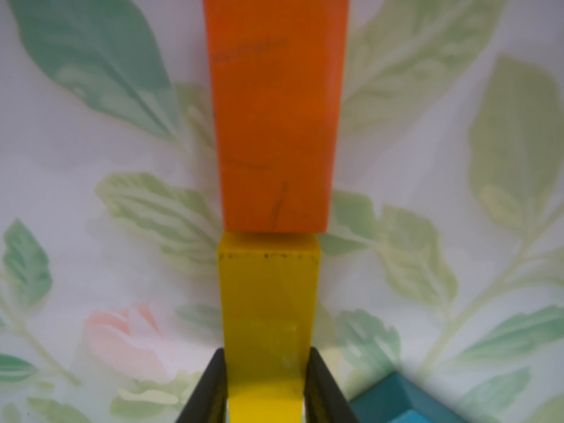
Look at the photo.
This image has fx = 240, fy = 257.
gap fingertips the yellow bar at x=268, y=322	2.8 cm
